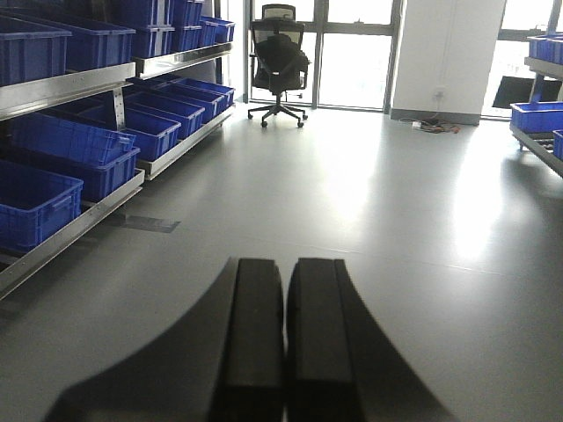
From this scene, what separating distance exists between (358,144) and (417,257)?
188.1cm

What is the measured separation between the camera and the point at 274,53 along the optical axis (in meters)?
3.988

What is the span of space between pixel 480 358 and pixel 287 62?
317.6 cm

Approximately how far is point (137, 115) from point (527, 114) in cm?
289.8

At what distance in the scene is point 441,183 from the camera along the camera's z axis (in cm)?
290.8

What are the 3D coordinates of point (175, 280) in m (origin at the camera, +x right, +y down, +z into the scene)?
(-0.385, 0.364, 1.733)

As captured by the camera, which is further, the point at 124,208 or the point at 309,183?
the point at 309,183

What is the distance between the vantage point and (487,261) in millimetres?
1962

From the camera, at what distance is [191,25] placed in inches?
106.69

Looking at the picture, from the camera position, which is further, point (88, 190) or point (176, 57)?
point (176, 57)

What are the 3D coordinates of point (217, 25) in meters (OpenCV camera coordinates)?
(-0.397, -1.208, 3.194)

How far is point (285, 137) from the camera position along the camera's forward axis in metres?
3.856

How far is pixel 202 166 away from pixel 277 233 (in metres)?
1.110

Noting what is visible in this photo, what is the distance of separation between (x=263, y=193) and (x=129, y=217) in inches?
31.03

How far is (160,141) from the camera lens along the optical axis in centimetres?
239.9

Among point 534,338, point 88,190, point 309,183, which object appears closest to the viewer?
point 534,338

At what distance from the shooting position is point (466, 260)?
196.5 centimetres

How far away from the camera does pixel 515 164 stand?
10.900 ft

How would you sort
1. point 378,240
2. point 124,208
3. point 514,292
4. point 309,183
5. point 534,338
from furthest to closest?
point 309,183
point 124,208
point 378,240
point 514,292
point 534,338

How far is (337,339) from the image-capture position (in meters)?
0.084

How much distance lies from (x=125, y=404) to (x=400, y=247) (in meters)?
2.112

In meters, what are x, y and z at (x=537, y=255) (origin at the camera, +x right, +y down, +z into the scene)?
(1.231, 0.306, 2.030)

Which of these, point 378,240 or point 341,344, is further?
point 378,240
